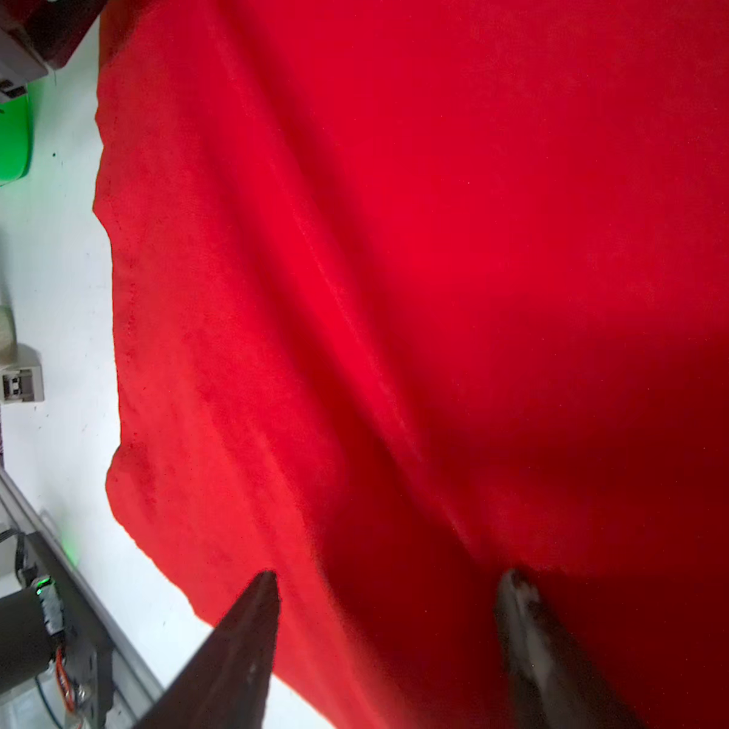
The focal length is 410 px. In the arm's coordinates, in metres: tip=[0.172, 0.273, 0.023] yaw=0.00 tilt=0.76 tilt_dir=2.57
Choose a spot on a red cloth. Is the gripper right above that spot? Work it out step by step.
Red cloth: pixel (544, 271)
Going straight down, the gripper lands at: (425, 559)
Gap right in the picture ≈ 0.030 m
Gap up in the picture ≈ 0.067 m
Picture right, in the arm's axes = (cos(yaw), sin(yaw)) = (cos(0.00), sin(0.00)) = (1.000, 0.000)
Picture up, in the arm's axes = (-sin(yaw), cos(yaw)) = (0.000, 1.000)
Move = gap right × picture right + gap up × picture up = 0.030 × (1.000, 0.000) + 0.067 × (0.000, 1.000) = (0.030, 0.067) m
Target = tip + move = (0.172, 0.273) + (0.030, 0.067) = (0.202, 0.340) m
Length of the move = √(0.030² + 0.067²) = 0.073 m
Lined up (within 0.02 m)? 0.073 ≥ 0.02, so no
